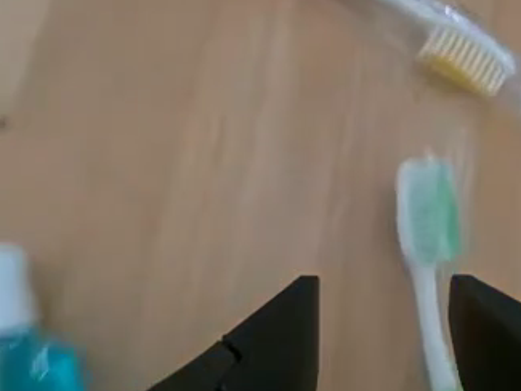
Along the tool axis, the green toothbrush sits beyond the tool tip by 5 cm.
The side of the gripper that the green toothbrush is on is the right.
